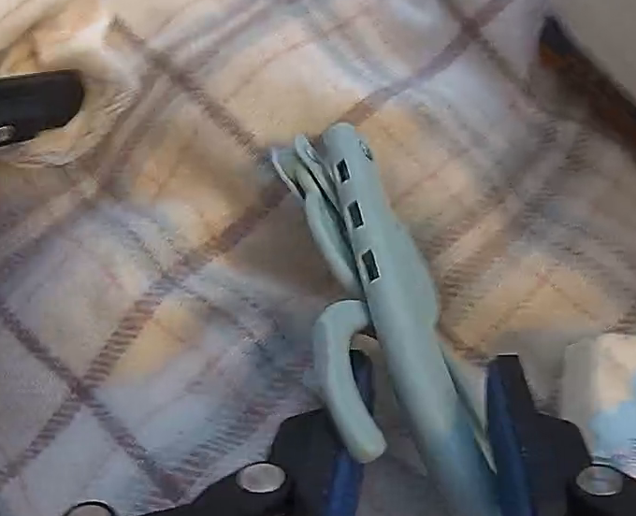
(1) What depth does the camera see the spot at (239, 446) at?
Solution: Approximately 5.3 in.
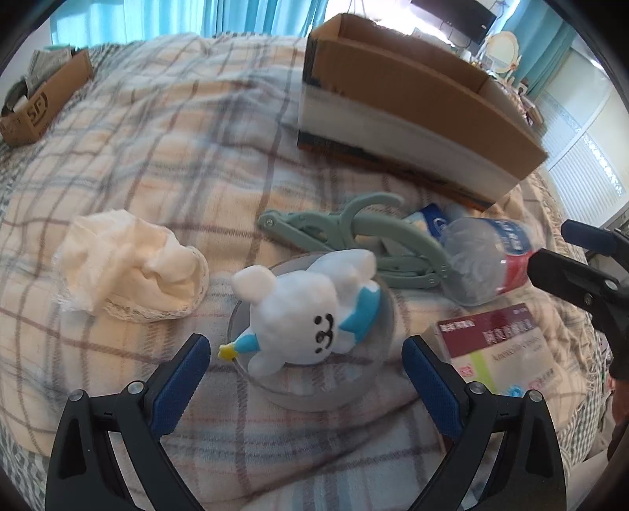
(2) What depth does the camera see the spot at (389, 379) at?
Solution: Approximately 4.7 in.
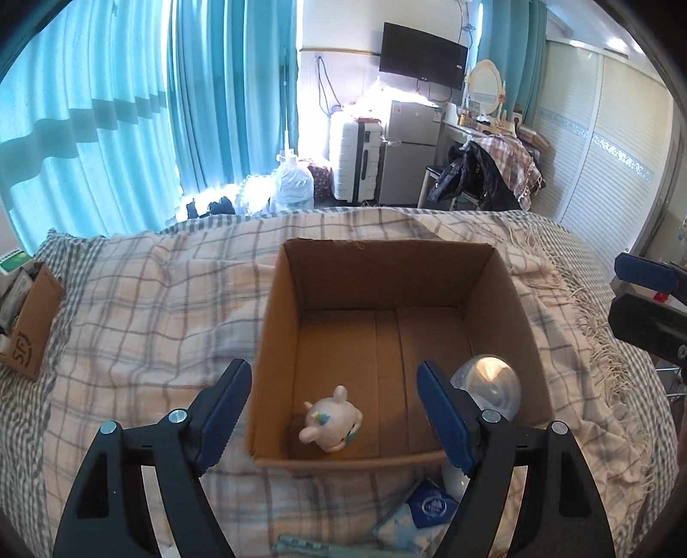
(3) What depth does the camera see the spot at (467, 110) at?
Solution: Approximately 60.3 in.
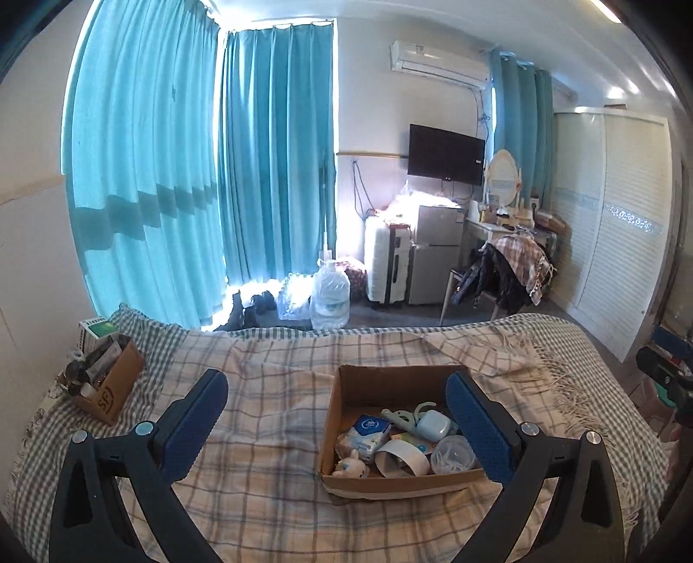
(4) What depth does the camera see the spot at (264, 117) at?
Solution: Approximately 69.4 in.
